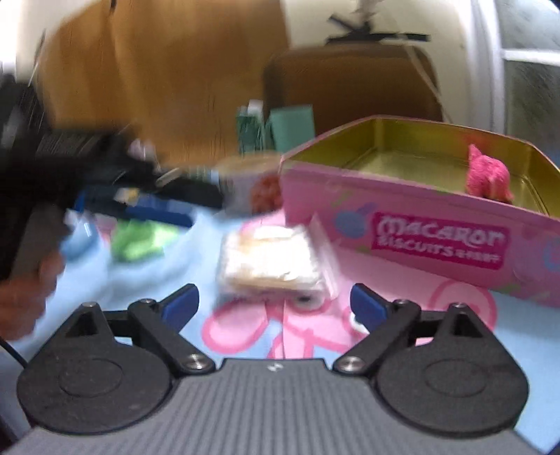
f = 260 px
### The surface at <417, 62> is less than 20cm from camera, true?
no

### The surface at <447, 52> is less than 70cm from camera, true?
yes

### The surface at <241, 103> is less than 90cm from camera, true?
yes

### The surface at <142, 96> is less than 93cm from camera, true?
yes

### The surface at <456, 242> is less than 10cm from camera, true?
no

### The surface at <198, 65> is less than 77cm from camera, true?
yes

